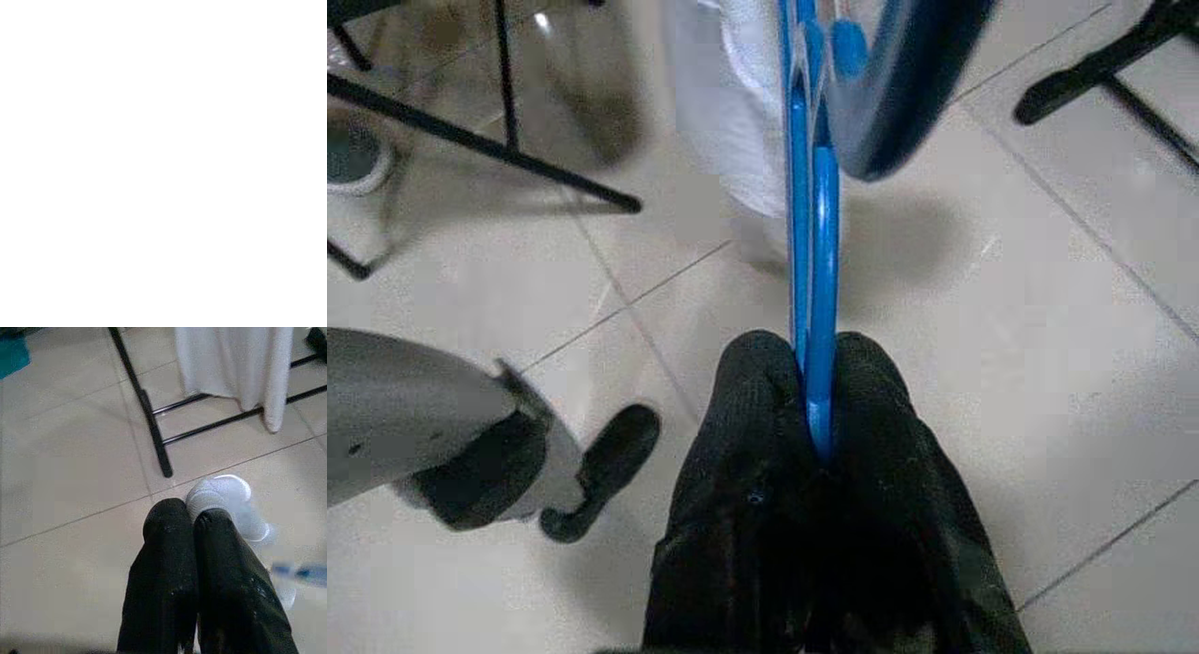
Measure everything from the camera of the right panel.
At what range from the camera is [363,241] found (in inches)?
34.48

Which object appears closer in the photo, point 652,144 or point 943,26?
point 943,26

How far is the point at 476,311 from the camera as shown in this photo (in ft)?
2.649

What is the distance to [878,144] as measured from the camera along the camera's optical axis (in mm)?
70

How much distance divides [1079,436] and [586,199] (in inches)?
29.50

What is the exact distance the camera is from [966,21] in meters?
0.064

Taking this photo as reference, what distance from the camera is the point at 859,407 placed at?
72mm

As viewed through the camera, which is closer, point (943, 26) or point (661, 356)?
point (943, 26)

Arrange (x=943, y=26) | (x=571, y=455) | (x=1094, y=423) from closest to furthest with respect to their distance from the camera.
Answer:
(x=943, y=26) → (x=571, y=455) → (x=1094, y=423)

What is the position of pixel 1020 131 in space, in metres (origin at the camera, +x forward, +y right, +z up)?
(0.769, 0.369, 0.270)

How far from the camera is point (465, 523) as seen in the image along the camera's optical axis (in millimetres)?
350

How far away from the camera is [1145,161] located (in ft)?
2.411

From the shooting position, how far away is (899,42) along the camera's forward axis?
0.065m

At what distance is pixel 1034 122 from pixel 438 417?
2.646ft

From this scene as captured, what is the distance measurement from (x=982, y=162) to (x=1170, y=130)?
251mm

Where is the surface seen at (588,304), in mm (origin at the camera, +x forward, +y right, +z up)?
(784, -244, 26)

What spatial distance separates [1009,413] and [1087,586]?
20.1 cm

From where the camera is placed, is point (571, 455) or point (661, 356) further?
point (661, 356)

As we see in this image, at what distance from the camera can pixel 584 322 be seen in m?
0.776

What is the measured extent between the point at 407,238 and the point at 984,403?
887 millimetres

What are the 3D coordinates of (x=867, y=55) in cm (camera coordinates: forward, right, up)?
(6.8, 1.3, 3.3)

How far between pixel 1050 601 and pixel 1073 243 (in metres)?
0.438

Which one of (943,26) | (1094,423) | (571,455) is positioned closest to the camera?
(943,26)
